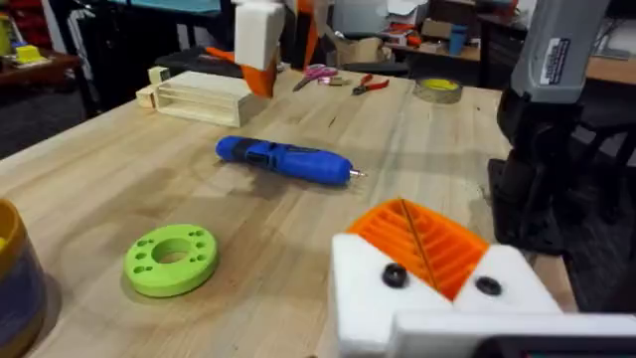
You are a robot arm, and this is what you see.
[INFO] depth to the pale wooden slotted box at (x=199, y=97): 67.6 cm
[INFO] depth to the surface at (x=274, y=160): 50.6 cm
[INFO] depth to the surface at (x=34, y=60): 133.0 cm
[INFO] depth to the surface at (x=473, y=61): 194.5 cm
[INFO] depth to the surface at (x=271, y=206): 46.5 cm
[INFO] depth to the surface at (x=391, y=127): 67.9 cm
